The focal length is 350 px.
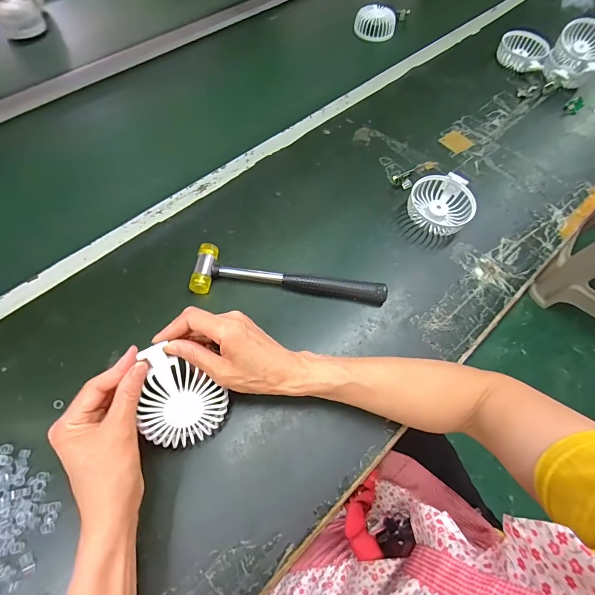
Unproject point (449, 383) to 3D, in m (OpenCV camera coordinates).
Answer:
(0.149, 0.085, 0.343)

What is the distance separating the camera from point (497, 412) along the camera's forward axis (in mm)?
321

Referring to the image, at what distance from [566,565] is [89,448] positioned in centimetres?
31.8

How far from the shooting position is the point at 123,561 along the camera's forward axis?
26.5cm

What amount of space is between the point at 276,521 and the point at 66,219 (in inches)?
27.46

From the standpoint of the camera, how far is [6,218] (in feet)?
2.15

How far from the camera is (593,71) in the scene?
2.149 ft

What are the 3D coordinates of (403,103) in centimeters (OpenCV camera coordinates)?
(18.9, -34.6, 62.3)

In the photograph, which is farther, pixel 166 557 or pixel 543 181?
pixel 543 181

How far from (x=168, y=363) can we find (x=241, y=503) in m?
0.15

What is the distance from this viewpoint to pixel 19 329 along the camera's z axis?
1.315 feet

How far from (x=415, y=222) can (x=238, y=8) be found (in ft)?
2.34

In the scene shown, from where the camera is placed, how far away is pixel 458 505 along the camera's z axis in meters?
0.44

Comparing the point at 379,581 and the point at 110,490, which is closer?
the point at 110,490

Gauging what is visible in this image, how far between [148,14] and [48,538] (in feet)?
4.06

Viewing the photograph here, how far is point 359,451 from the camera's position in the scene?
366 millimetres

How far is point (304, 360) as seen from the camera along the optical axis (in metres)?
0.35

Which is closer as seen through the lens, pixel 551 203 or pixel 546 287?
pixel 551 203

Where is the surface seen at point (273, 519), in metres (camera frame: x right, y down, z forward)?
(-0.023, 0.213, 0.336)

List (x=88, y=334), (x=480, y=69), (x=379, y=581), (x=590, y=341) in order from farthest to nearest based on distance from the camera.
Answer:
(x=590, y=341)
(x=480, y=69)
(x=88, y=334)
(x=379, y=581)

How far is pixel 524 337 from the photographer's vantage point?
123.4cm

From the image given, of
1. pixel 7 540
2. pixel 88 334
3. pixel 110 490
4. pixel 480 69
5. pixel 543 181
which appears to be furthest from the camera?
pixel 480 69

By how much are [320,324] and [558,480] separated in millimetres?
259
